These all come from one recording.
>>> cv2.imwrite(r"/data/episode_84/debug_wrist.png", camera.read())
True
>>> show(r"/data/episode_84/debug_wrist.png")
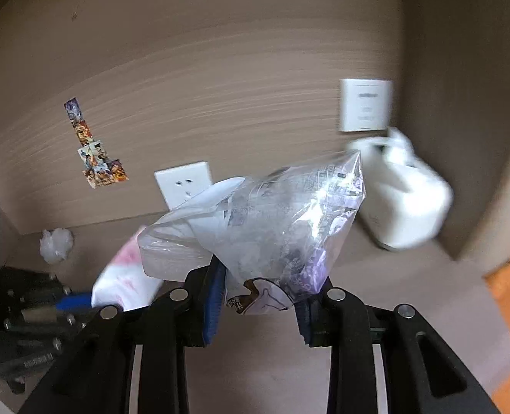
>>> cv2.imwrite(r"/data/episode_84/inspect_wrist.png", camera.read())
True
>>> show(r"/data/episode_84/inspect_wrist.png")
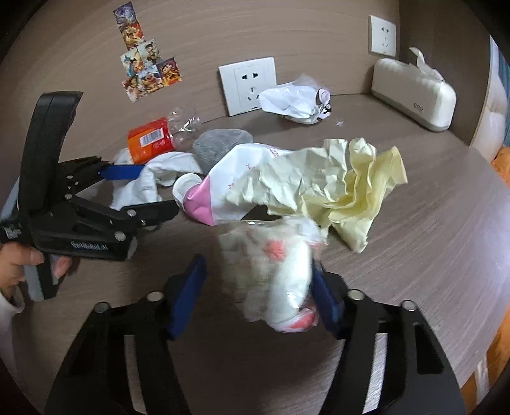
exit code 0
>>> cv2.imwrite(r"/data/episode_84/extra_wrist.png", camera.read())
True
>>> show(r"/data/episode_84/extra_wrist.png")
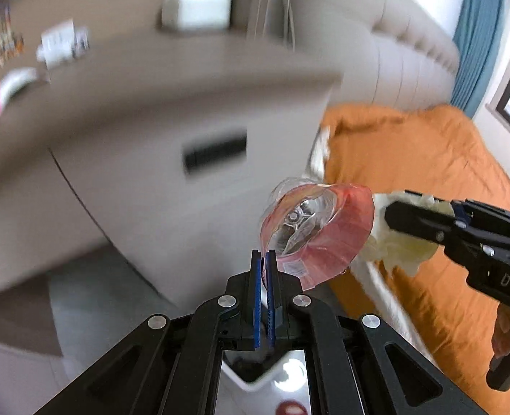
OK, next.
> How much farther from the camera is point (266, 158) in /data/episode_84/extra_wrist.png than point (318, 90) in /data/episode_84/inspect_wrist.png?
3.6 inches
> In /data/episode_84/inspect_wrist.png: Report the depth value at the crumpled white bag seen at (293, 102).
~8.2 inches
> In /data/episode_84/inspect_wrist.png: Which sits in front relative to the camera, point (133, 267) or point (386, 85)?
Point (133, 267)
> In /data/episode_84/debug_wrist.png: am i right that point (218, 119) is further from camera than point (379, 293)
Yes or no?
Yes
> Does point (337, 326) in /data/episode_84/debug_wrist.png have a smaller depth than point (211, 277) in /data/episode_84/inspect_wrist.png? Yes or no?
Yes
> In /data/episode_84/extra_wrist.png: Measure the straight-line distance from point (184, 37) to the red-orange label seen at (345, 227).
~13.0 inches
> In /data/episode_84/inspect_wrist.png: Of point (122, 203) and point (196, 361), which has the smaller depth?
Point (196, 361)
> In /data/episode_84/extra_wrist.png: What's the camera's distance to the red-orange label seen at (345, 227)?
~4.9 inches
